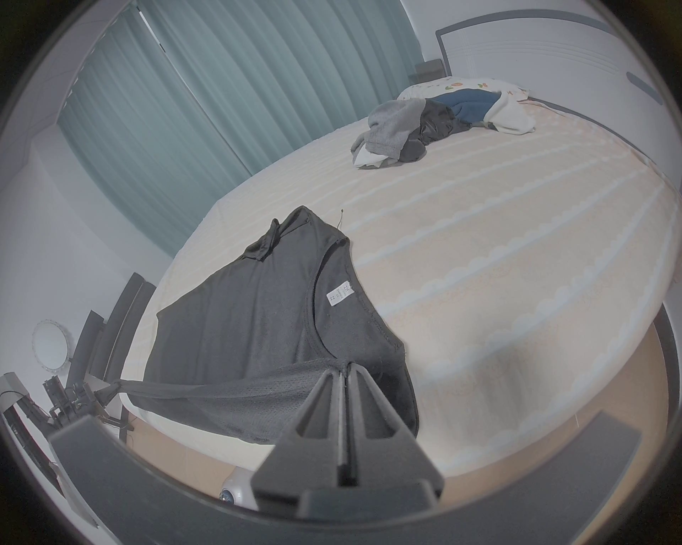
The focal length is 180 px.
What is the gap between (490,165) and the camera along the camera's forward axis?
0.244 metres

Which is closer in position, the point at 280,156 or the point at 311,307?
the point at 311,307

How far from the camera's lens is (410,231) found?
0.772 feet

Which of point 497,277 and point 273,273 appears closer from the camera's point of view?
point 497,277

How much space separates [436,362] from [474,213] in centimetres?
19.6

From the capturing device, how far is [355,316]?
19.3cm

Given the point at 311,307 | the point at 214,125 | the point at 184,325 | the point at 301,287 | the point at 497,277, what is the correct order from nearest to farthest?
the point at 497,277, the point at 311,307, the point at 301,287, the point at 184,325, the point at 214,125

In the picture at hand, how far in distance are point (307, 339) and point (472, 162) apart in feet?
1.347

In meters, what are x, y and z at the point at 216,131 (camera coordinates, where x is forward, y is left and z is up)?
(1.068, 0.993, 1.134)

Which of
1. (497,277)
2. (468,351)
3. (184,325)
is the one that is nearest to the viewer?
(468,351)

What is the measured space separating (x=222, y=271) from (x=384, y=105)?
565 mm

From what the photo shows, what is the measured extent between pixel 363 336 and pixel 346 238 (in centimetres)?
14.7

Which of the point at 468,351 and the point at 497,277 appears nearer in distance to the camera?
the point at 468,351

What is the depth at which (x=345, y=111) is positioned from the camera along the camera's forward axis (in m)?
1.138

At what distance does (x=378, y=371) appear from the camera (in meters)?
0.142

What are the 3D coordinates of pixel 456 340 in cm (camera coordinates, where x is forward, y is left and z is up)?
(13.8, -10.1, -5.9)

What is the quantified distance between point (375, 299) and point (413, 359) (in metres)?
0.074

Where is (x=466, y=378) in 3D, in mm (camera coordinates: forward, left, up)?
(117, -101, -85)

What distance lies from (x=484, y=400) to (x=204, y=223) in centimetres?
135.1

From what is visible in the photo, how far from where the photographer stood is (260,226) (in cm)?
45.4

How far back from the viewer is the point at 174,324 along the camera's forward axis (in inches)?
14.11

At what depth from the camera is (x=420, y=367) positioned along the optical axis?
13.9 centimetres

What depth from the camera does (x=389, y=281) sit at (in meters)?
0.204
